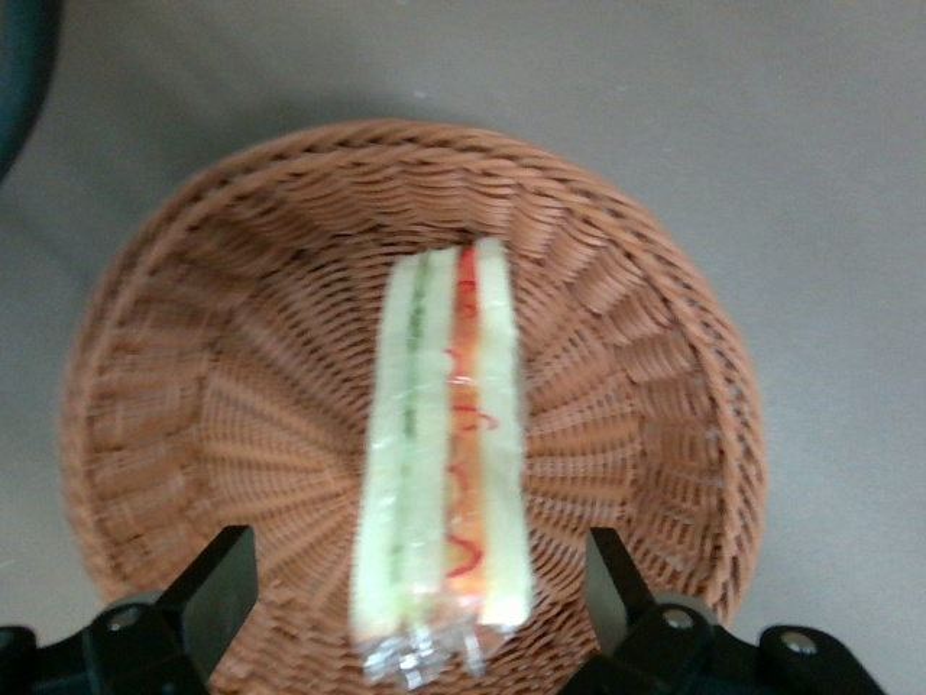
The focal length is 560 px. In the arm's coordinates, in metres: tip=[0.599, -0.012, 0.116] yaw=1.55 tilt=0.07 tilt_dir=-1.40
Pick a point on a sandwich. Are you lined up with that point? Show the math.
Sandwich: pixel (442, 464)
Going straight down, the gripper lands at: (425, 534)
Gap right in the picture ≈ 0.004 m
Gap up in the picture ≈ 0.016 m
Picture right, in the arm's axes = (cos(yaw), sin(yaw)) = (cos(1.55), sin(1.55)) = (0.021, 1.000)
Picture up, in the arm's axes = (-sin(yaw), cos(yaw)) = (-1.000, 0.021)
Move = gap right × picture right + gap up × picture up = 0.004 × (0.021, 1.000) + 0.016 × (-1.000, 0.021) = (-0.016, 0.004) m
New position = tip + move = (0.599, -0.012) + (-0.016, 0.004) = (0.583, -0.008) m
Distance to move = √((-0.016)² + 0.004²) = 0.016 m
Lined up (within 0.02 m)? 0.016 < 0.02, so yes
